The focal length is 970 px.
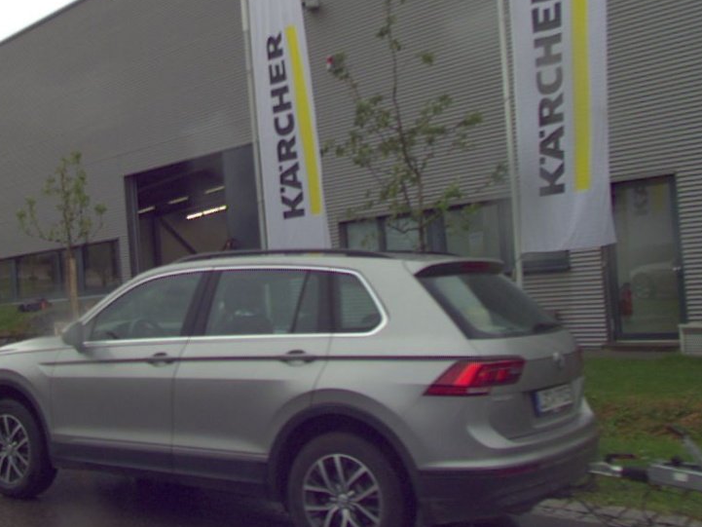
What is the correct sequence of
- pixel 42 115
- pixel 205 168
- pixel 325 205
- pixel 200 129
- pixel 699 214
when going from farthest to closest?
pixel 42 115, pixel 205 168, pixel 200 129, pixel 699 214, pixel 325 205

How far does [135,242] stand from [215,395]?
2057cm

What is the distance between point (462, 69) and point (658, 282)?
4.88 metres

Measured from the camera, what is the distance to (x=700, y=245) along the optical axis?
15700mm

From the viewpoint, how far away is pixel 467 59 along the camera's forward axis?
18.2 m

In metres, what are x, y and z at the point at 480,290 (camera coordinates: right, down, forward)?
(0.59, 0.13, 4.85)

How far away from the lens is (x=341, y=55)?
28.0 ft

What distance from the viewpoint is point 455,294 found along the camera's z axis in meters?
4.99

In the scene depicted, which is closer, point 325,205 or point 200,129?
point 325,205

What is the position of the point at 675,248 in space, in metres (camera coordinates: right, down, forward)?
(5.36, -0.25, 17.94)

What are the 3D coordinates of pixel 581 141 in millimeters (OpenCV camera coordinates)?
(2541, -1340, 11779)

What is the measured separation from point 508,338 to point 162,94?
20.2m

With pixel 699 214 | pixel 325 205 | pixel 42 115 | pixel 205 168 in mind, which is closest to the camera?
pixel 325 205

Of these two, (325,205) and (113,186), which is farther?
(113,186)

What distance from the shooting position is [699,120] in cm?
1567

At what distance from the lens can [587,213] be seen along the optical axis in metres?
11.7

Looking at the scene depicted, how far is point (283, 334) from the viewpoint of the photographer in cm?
540

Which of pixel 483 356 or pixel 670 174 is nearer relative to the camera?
pixel 483 356

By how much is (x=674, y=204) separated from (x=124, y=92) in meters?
13.9

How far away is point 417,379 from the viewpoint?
4898mm

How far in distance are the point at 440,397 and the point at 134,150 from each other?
69.6ft

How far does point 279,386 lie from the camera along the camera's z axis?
5.28 metres

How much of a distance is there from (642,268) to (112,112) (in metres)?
14.4
